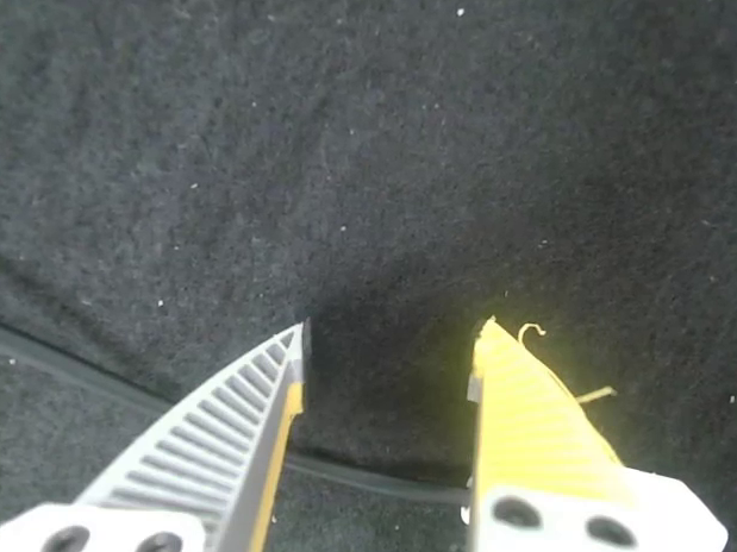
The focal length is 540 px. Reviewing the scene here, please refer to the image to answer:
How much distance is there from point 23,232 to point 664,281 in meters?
0.142

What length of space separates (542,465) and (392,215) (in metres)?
0.058

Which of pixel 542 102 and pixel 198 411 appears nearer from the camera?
pixel 198 411

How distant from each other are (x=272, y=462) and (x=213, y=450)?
0.014 meters

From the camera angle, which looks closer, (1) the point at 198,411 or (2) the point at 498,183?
(1) the point at 198,411

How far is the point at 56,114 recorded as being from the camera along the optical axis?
0.107 m

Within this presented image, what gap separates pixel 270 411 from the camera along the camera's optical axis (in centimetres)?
9.2

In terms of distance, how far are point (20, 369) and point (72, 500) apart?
0.118ft

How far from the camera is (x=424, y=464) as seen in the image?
0.449 feet

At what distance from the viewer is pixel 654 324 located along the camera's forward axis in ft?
0.426

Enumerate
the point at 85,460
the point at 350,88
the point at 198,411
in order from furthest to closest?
the point at 85,460 > the point at 350,88 > the point at 198,411

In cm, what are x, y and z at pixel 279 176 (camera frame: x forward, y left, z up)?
(11.4, 1.9, 2.1)

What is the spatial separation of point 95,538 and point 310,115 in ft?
0.269

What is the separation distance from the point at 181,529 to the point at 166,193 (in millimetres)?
72

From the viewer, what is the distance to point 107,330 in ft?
0.396

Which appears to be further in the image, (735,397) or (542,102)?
(735,397)

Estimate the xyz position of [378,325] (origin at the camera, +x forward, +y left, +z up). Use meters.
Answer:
(0.125, -0.002, -0.011)

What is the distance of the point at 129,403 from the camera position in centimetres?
12.6

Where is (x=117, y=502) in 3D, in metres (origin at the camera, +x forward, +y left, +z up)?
(0.072, 0.033, -0.030)

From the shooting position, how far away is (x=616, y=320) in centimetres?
12.9

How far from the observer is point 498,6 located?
107mm

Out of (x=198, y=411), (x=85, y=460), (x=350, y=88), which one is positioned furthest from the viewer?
(x=85, y=460)

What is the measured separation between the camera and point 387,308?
0.407 feet
